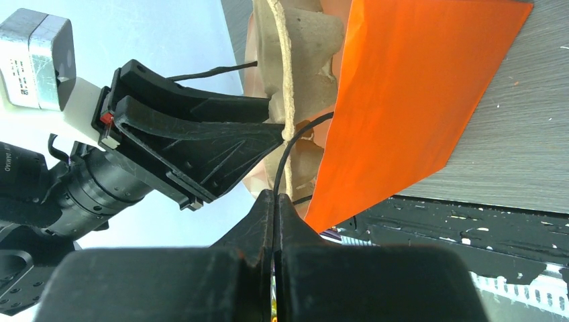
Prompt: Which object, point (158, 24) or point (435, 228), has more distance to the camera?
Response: Point (158, 24).

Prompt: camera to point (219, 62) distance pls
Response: 85.7 cm.

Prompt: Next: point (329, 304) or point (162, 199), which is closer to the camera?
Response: Point (329, 304).

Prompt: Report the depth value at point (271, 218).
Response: 10.7 cm.

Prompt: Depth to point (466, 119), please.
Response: 35.7 cm.

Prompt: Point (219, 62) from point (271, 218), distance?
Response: 83.5 cm.

